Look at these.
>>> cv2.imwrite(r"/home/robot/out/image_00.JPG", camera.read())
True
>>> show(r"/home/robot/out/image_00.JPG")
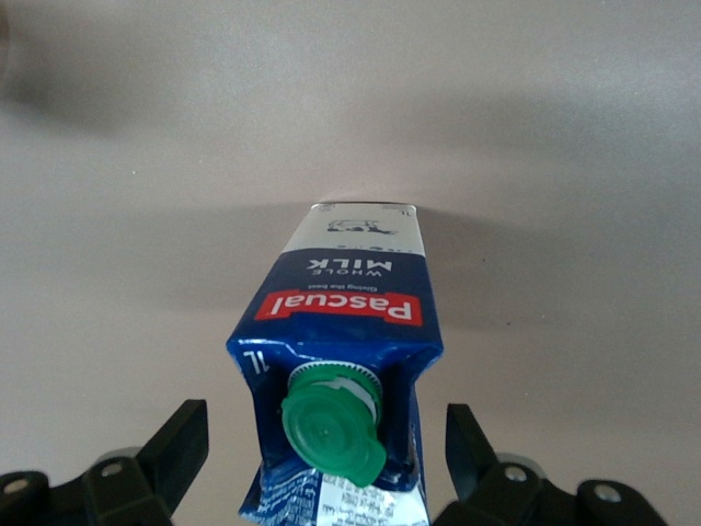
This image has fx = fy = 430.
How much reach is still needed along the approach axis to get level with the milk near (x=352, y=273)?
0.9 cm
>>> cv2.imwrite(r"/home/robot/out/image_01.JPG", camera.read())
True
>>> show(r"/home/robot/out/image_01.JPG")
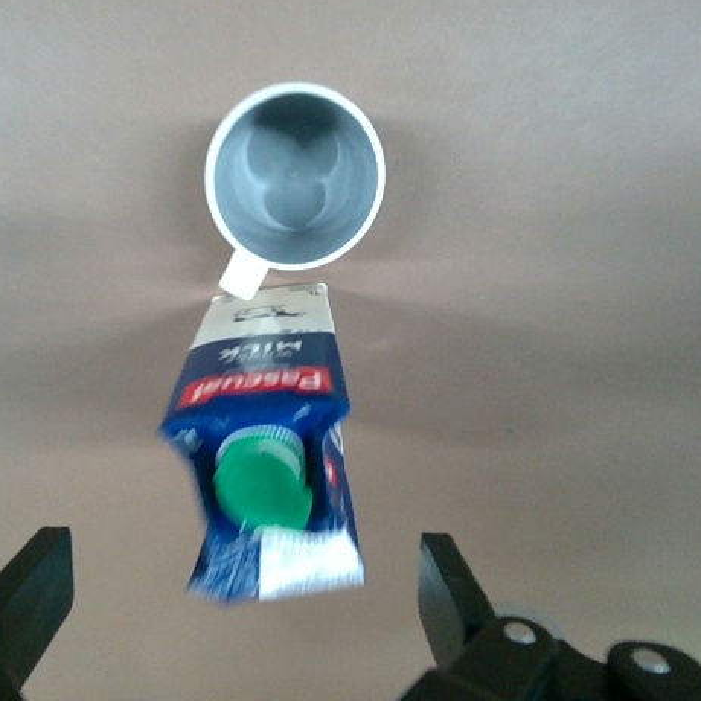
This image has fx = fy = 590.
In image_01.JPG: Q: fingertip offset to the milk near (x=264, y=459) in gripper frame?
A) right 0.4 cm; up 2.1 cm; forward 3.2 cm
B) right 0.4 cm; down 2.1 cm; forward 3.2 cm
A) right 0.4 cm; up 2.1 cm; forward 3.2 cm
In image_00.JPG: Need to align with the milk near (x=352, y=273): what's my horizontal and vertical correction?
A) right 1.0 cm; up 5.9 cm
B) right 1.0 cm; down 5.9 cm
A) right 1.0 cm; up 5.9 cm
